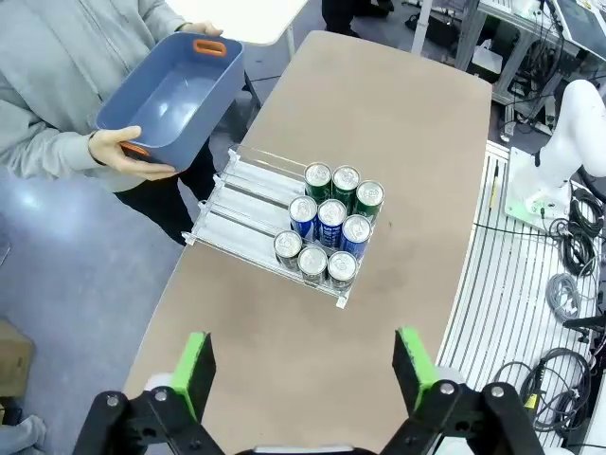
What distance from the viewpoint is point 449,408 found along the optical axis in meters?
0.09

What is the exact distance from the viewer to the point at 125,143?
0.51m

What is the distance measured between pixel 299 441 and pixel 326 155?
0.64 metres

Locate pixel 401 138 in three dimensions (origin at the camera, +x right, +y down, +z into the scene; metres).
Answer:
(0.242, -0.229, 0.813)

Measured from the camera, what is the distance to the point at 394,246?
721mm

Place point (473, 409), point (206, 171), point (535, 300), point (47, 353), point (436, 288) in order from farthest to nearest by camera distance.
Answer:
point (47, 353)
point (206, 171)
point (535, 300)
point (436, 288)
point (473, 409)

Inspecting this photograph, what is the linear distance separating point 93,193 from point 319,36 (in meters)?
1.67

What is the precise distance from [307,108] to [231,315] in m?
0.55

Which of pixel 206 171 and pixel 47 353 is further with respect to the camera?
pixel 47 353

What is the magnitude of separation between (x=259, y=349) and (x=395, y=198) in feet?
1.46

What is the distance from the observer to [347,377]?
25.00 inches

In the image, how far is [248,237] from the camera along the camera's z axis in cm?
73.9

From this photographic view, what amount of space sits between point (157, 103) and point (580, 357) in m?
1.26

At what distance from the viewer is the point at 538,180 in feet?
2.56

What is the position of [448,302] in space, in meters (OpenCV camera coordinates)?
(0.307, 0.155, 0.674)

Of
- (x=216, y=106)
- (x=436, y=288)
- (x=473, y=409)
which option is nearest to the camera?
(x=473, y=409)

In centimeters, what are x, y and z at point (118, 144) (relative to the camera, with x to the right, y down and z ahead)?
(-30.7, -14.2, 49.6)

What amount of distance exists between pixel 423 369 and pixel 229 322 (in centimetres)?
62.2

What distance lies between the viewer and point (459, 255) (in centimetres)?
70.7

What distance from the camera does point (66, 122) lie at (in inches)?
21.07

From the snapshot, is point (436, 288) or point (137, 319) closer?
point (436, 288)

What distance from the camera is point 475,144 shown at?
2.628 feet

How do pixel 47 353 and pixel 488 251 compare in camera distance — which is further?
pixel 47 353
